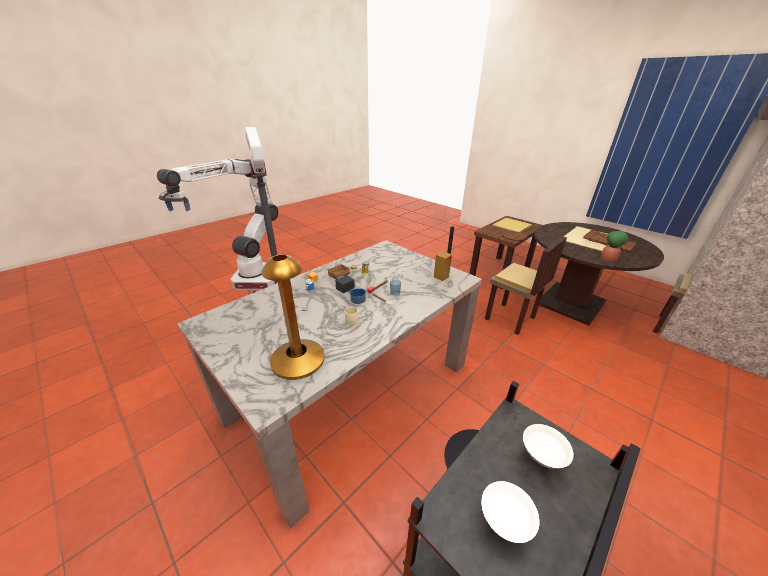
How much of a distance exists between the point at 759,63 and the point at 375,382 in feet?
14.360

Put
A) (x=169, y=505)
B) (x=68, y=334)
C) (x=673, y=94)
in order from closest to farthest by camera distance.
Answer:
(x=169, y=505), (x=68, y=334), (x=673, y=94)

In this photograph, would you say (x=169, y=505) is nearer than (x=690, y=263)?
Yes

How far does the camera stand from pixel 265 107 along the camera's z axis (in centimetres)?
545.4

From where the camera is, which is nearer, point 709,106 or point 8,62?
point 709,106

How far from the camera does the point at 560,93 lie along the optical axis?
395.8cm

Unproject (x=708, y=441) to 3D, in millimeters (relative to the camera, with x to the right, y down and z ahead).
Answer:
(2190, 1036, 2144)

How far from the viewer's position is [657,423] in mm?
2257

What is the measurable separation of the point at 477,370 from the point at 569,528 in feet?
5.271

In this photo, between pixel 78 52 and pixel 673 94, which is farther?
pixel 78 52

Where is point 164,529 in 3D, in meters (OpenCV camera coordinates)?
(-1.161, 1.277, 1.681)

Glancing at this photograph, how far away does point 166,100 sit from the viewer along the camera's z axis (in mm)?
4491

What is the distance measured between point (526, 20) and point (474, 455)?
4.980m

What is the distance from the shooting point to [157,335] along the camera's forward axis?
117.81 inches

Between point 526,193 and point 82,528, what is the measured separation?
5.463 m

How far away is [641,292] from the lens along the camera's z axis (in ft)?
12.277

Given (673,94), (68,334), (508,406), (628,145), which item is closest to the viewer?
(508,406)

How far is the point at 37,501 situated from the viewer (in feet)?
5.862

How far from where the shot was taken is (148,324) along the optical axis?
3.129 m

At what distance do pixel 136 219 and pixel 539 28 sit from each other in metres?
6.060

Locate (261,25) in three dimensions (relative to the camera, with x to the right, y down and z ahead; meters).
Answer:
(-1.913, -4.098, 4.961)

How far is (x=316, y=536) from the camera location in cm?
166.2

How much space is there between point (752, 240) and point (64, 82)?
7026mm
